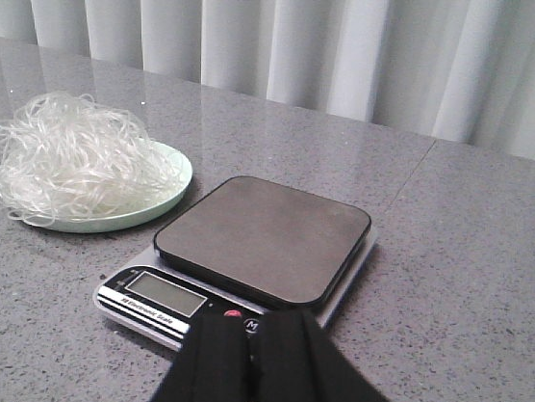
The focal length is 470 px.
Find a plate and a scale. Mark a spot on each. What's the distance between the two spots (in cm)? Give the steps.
Plate: at (115, 222), depth ≈ 40.9 cm
Scale: at (261, 246), depth ≈ 35.7 cm
Gap across the image ≈ 12.4 cm
Depth gap = 40.9 − 35.7 = 5.2 cm
Distance = √(gap across the image² + depth gap²) = √(12.4² + 5.2²) = 13.4 cm
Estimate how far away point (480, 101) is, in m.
0.642
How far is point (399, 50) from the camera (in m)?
0.677
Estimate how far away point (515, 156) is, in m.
0.628
